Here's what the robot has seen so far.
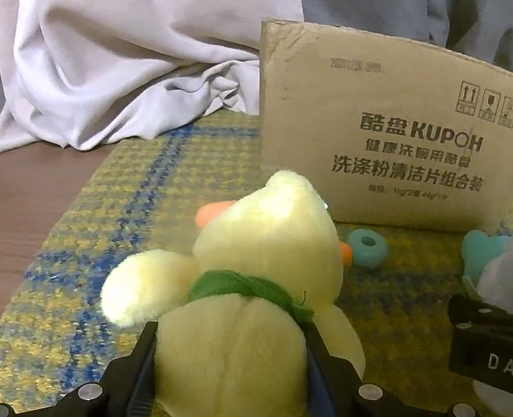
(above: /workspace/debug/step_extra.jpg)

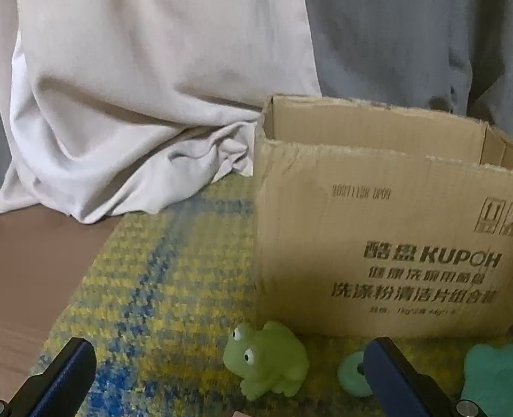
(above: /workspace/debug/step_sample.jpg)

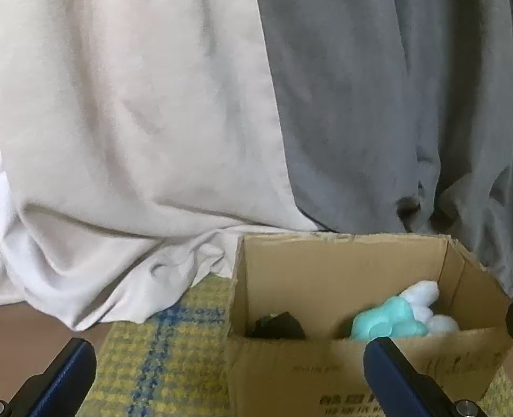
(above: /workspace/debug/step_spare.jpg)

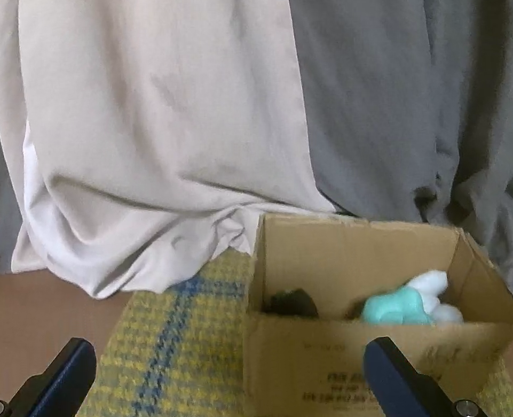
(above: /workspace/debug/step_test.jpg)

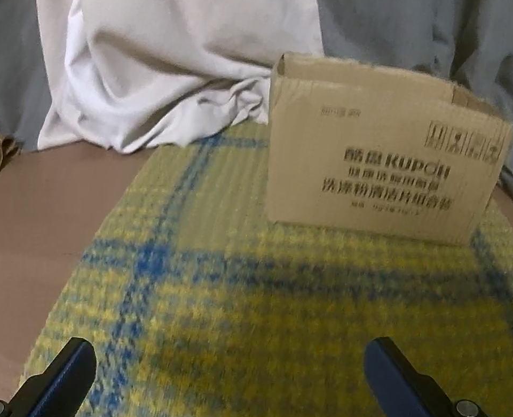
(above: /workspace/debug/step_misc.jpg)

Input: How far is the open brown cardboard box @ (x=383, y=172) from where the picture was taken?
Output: Close to 285 millimeters.
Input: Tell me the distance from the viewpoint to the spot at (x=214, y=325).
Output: It's 240 millimeters away.
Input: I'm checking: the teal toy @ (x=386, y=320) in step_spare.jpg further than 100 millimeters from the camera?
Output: yes
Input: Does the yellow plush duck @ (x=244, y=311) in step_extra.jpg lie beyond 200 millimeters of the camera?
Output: no
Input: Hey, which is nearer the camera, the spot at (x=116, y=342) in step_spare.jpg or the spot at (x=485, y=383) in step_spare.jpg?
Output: Closer: the spot at (x=485, y=383) in step_spare.jpg
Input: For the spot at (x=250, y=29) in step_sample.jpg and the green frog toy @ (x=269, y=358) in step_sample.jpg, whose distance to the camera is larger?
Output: That's the spot at (x=250, y=29) in step_sample.jpg.
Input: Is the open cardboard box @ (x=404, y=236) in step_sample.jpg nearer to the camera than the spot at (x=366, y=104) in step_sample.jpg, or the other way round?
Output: It's the open cardboard box @ (x=404, y=236) in step_sample.jpg.
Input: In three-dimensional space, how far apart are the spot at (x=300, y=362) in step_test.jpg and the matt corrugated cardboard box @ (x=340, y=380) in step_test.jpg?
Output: ~42 millimeters
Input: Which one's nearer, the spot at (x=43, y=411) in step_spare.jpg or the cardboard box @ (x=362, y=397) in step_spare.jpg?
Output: The spot at (x=43, y=411) in step_spare.jpg, by the look of it.
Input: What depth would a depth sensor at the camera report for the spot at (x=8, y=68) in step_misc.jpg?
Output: It's about 500 millimeters away.
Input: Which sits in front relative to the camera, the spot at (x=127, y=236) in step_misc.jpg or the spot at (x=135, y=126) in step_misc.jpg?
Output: The spot at (x=127, y=236) in step_misc.jpg is nearer.
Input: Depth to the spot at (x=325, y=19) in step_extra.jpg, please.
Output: It's about 445 millimeters away.
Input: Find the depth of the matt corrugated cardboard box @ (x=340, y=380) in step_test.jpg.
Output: It's about 232 millimeters away.
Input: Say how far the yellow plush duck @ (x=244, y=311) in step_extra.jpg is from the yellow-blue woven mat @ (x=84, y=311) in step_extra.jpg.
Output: Straight line: 137 millimeters.
